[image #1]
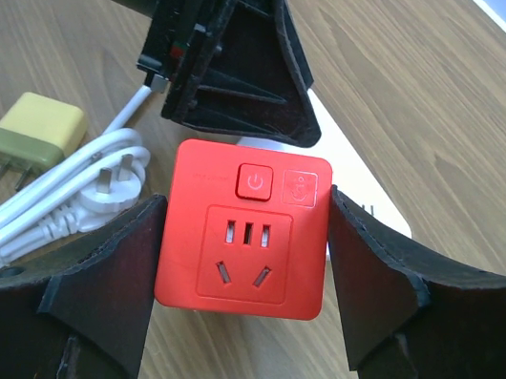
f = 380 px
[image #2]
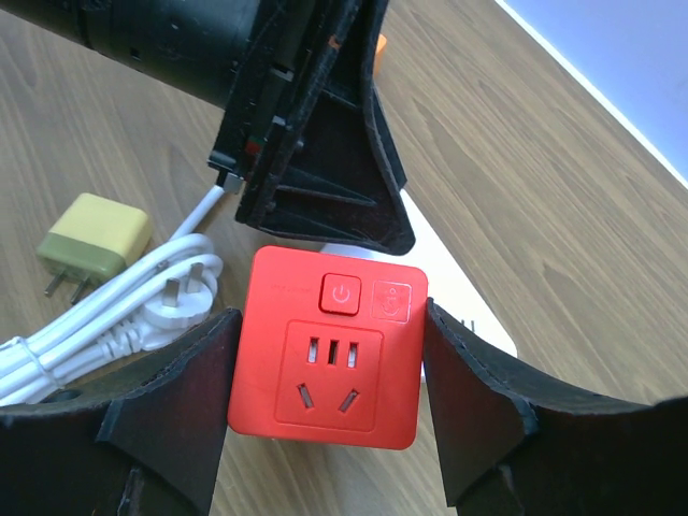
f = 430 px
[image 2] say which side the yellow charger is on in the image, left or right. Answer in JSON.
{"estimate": "left"}
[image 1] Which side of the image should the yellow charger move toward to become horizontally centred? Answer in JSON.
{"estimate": "right"}
